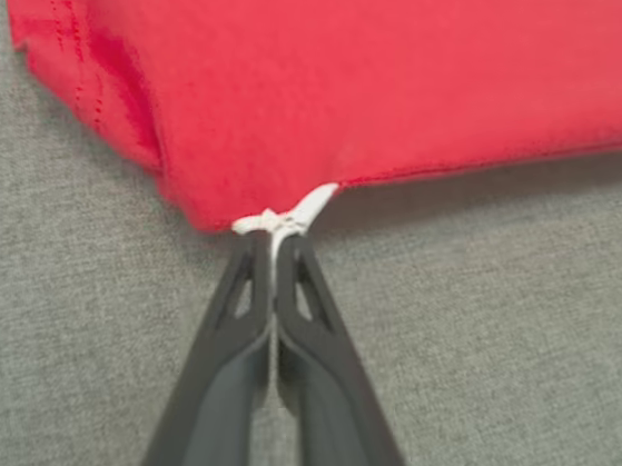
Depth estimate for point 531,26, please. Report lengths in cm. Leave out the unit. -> 18.3
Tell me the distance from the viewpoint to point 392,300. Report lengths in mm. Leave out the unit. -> 144
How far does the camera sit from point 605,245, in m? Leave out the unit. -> 0.172
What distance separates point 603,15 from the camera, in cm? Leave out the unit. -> 19.7
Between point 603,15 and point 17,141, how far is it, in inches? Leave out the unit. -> 7.7
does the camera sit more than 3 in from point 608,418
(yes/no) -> Yes
